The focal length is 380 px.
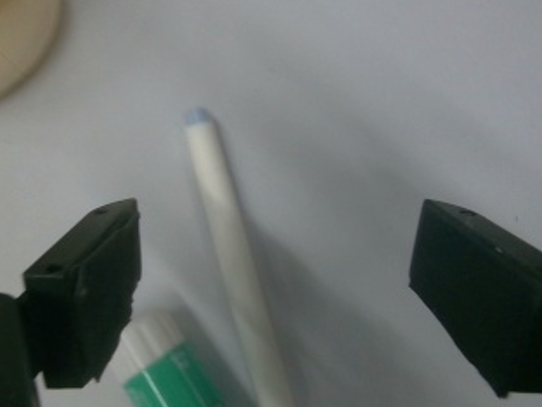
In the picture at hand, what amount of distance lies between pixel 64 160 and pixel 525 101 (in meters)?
0.20

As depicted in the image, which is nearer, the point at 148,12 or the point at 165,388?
the point at 165,388

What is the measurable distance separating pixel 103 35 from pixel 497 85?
18.0 centimetres

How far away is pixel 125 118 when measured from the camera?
161 millimetres

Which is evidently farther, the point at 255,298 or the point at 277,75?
the point at 277,75

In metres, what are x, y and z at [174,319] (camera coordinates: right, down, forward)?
(-0.038, 0.045, 0.143)

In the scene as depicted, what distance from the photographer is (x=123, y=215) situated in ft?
0.28

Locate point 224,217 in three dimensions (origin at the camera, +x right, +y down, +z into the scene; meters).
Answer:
(-0.019, 0.006, 0.150)

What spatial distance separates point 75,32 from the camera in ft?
0.56

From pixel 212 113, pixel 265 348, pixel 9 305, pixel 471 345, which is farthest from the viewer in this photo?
pixel 212 113

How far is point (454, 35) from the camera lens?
177mm

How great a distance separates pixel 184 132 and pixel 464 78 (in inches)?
4.92

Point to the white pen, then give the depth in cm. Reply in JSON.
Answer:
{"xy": [232, 255], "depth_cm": 14.8}

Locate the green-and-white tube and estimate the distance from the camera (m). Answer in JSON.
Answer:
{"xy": [167, 373], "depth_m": 0.117}

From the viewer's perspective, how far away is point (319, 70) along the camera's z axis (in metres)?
0.17

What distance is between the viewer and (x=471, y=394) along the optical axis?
143 millimetres

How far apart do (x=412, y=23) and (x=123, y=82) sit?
135 mm

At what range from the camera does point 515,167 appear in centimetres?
16.3

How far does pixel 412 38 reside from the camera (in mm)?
175
